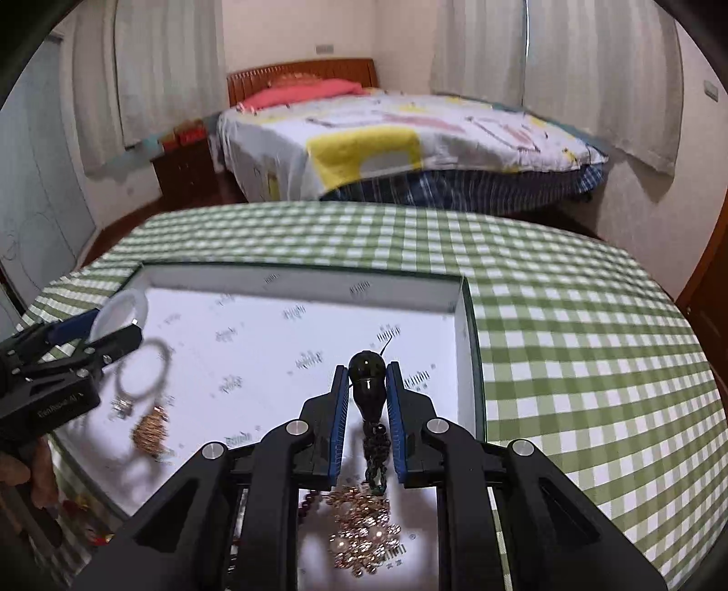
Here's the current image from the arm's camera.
**I need to know if the spot at <410, 476> is closer than 8 cm to the camera.
1. No 2. Yes**
2

**camera to the spot at <301, 129> distance pls
1. 90 cm 2. 48 cm 3. 168 cm 4. 25 cm**
2

**how far behind the spot at <579, 316>, depth-wise, is the spot at <163, 141>?
1. 523 cm 2. 57 cm 3. 120 cm 4. 251 cm**
3

**Can you tell how far the spot at <455, 326> is from the camera?
1. 42 cm 2. 29 cm 3. 20 cm**
3

**So how far away from us is the spot at <372, 538> in this picture?
1. 4 cm 2. 6 cm 3. 9 cm**
3

**Kindly provide the distance between the spot at <372, 538> and the spot at <579, 316>.
1. 45 cm 2. 13 cm 3. 7 cm 4. 24 cm**
4

**What is the depth value of the spot at <304, 112>?
1. 77 cm 2. 47 cm**
1

